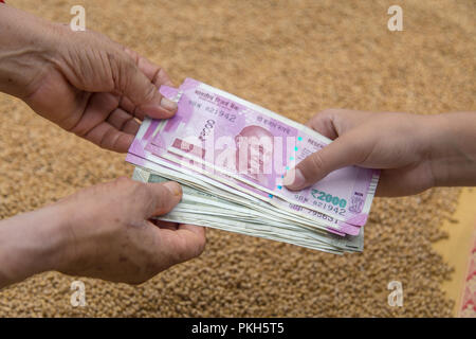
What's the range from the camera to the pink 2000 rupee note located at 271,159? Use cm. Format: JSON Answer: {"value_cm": 48.3}
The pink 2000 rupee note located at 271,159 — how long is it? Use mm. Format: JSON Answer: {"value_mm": 168}
